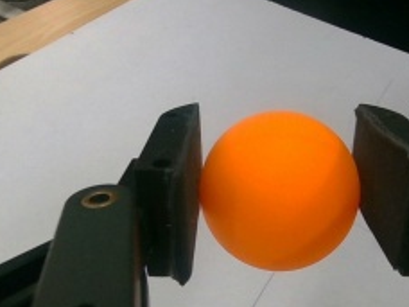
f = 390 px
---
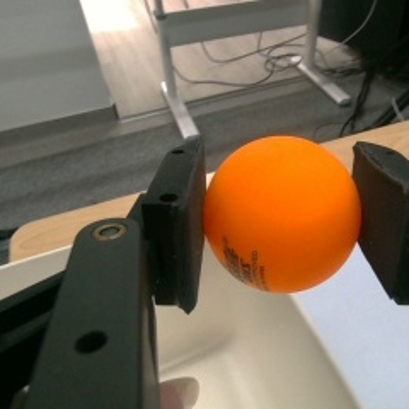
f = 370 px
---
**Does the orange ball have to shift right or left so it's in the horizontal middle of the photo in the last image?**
left

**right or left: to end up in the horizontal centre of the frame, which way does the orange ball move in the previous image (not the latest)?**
left

